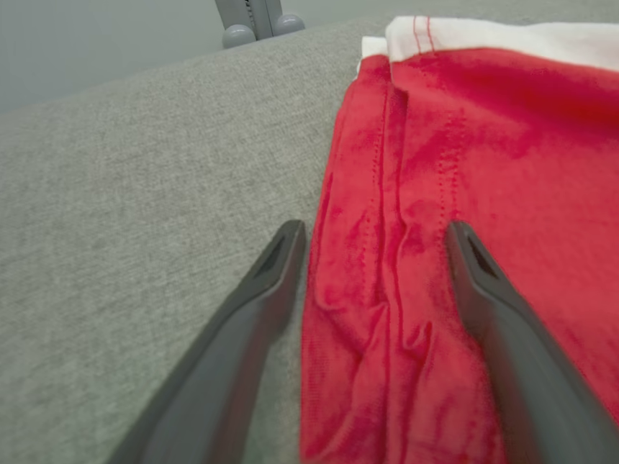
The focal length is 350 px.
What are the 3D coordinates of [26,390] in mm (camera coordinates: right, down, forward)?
(-62, 35, 85)

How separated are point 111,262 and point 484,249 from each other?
9.7cm

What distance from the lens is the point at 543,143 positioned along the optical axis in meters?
0.10

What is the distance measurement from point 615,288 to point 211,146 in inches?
4.94

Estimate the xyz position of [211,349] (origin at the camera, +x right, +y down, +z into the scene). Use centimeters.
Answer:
(-1.8, 2.1, 6.8)

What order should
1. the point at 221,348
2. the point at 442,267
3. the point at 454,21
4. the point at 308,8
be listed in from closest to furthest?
1. the point at 221,348
2. the point at 442,267
3. the point at 454,21
4. the point at 308,8

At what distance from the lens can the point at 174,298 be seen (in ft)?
0.30

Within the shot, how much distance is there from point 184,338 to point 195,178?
0.165ft

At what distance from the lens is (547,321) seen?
77 mm

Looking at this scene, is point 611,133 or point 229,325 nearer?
point 229,325

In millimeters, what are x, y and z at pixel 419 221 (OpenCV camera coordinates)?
(31, -3, 96)

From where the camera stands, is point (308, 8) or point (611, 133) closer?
point (611, 133)

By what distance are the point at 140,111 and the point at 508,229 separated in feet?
0.45

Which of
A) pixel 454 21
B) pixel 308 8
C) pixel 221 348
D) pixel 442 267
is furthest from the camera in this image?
pixel 308 8

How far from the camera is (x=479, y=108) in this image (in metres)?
0.11

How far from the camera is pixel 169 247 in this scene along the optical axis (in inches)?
3.95

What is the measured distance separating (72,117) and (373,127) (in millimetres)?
117

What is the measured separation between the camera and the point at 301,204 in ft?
0.34

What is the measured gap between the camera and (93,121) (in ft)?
0.47

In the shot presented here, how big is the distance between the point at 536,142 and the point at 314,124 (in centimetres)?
7.5

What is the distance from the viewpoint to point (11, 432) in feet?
0.27

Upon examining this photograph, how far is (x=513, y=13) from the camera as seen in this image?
15.4 centimetres
